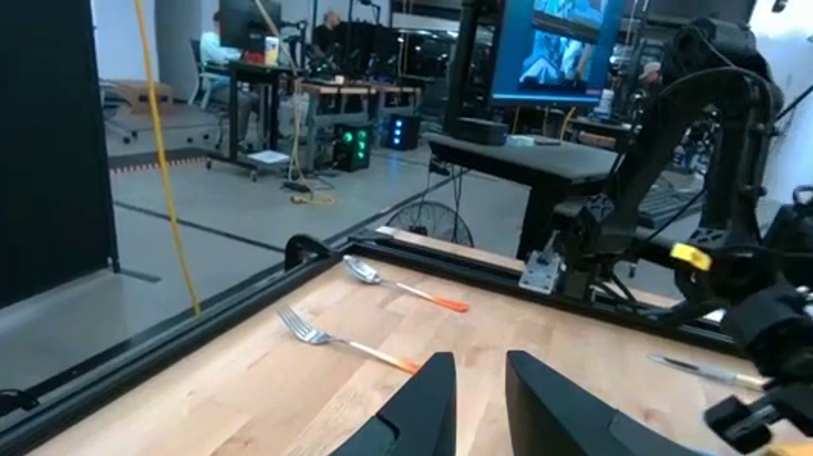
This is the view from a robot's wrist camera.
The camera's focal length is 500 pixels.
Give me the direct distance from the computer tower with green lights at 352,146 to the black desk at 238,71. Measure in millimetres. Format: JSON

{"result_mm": 1323}

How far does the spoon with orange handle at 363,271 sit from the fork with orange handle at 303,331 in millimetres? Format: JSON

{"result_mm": 196}

